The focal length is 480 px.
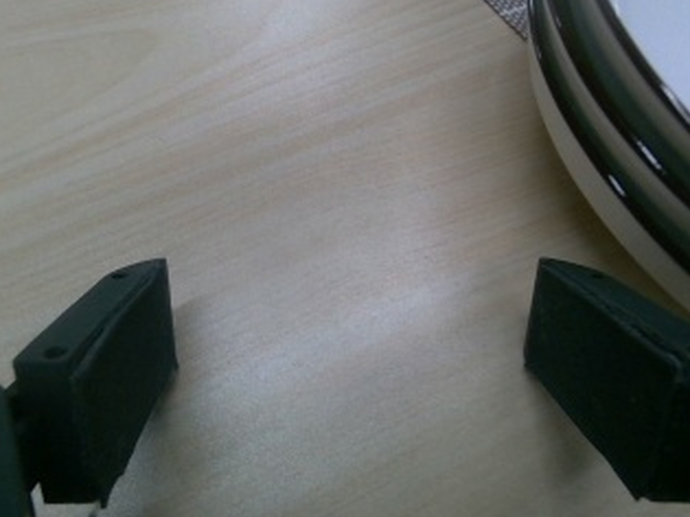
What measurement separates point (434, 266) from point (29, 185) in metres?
0.10

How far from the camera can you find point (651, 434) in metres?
0.07

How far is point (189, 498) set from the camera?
0.09 m

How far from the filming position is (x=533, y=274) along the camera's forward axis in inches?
4.67

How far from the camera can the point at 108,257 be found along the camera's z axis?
0.11 metres

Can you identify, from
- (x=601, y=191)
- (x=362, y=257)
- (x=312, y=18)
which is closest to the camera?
(x=601, y=191)

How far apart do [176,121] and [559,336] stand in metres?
0.11

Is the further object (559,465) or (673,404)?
(559,465)

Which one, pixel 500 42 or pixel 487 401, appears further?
pixel 500 42

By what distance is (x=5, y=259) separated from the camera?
10.6 centimetres

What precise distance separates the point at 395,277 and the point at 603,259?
5.2 cm

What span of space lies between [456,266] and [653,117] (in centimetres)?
5.0

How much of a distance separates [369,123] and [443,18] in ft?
0.17

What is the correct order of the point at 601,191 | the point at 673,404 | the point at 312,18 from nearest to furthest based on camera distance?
the point at 673,404 < the point at 601,191 < the point at 312,18

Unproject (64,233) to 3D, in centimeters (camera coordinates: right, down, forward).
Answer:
(-6.9, -0.6, 11.0)

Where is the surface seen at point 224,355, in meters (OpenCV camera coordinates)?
(-0.026, 0.021, 0.102)

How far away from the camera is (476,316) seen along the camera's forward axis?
0.368 ft

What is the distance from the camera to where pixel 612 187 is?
0.09 metres

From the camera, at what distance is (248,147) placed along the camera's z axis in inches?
4.97

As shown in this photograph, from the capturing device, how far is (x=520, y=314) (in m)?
0.11

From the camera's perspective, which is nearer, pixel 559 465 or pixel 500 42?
pixel 559 465

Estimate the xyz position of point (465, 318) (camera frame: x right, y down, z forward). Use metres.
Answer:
(0.027, 0.014, 0.112)

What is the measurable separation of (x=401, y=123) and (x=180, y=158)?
0.06 metres
